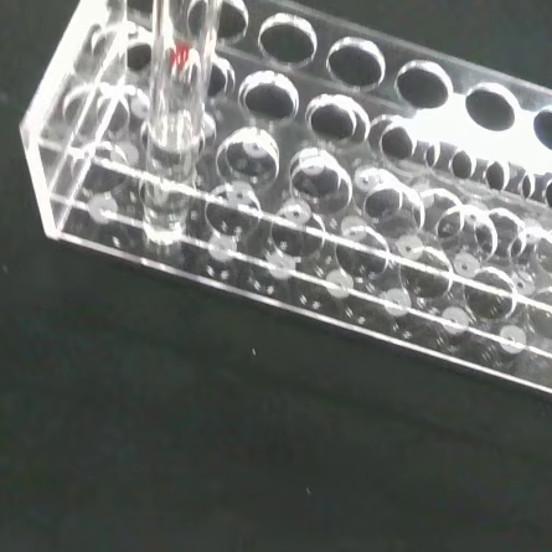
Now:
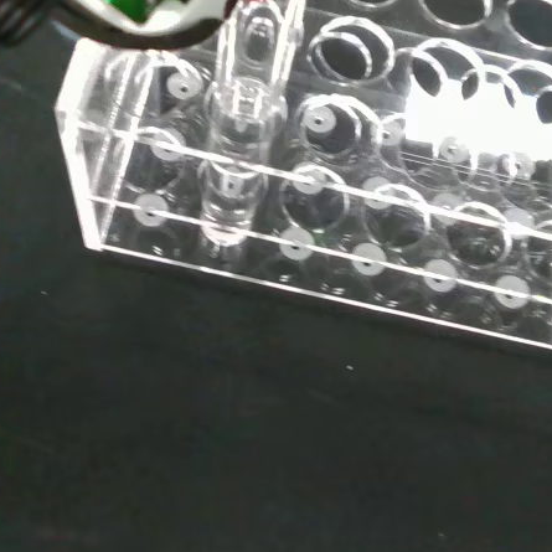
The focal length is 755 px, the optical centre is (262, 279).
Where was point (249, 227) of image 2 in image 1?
[181, 232]
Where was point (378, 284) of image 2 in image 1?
[286, 287]
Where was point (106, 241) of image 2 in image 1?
[62, 231]
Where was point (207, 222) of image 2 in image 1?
[148, 225]
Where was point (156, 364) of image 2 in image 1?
[95, 336]
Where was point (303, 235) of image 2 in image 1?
[224, 242]
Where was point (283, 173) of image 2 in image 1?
[201, 191]
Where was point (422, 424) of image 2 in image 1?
[308, 404]
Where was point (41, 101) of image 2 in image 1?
[21, 109]
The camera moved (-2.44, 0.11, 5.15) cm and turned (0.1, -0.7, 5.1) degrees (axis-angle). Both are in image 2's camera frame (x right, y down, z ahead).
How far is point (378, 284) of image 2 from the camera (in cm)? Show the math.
Same point in image 1: (286, 287)
Lens distortion: small
Without the rotation = (286, 287) rotated by (-0.1, 0.7, -5.1) degrees = (296, 286)
Parallax in x = 296 - 378 = -82 px
Pixels from centre = 296 - 262 = 34 px
Depth = (focal length · move right - pixels from centre · move ahead) / parallax = (755 · (-2.44) - 34 · 5.15) / (-82) = (-1842.2 - 175.1) / (-82) = -2017.3 / (-82) = 24.6 cm
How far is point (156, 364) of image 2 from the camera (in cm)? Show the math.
Same point in image 1: (95, 336)
Lens distortion: small
Without the rotation = (95, 336) rotated by (-0.1, 0.7, -5.1) degrees = (110, 351)
Parallax in x = 110 - 156 = -46 px
Pixels from centre = 110 - 262 = -152 px
Depth = (focal length · move right - pixels from centre · move ahead) / parallax = (755 · (-2.44) - (-152) · 5.15) / (-46) = (-1842.2 - (-782.8)) / (-46) = -1059.4 / (-46) = 23.0 cm
